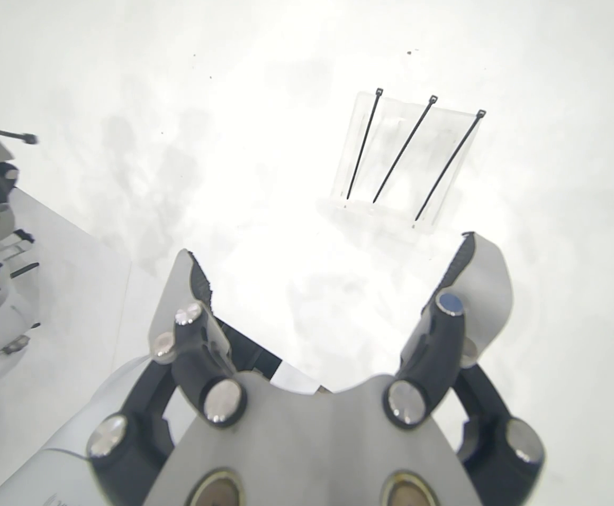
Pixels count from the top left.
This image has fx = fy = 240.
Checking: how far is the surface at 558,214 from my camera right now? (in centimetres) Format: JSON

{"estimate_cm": 17.5}

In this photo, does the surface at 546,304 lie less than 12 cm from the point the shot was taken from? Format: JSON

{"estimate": false}

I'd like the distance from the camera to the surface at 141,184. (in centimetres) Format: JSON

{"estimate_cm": 32.6}

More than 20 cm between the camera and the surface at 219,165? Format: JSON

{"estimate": true}

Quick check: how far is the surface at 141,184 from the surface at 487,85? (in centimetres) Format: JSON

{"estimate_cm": 39.5}

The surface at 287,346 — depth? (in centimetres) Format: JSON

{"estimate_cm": 32.2}

